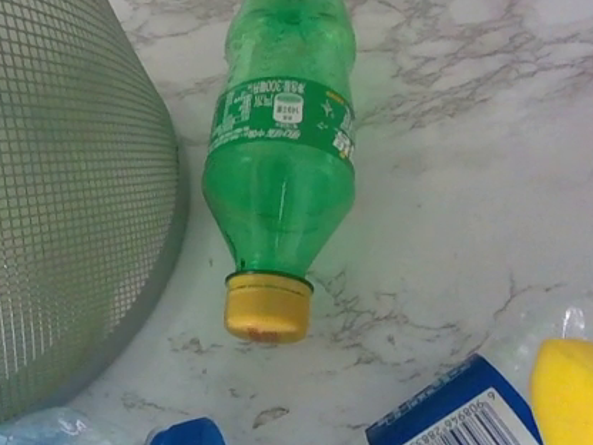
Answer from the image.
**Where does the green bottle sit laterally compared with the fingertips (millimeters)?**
right 9

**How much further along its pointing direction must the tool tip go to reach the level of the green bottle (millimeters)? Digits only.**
118

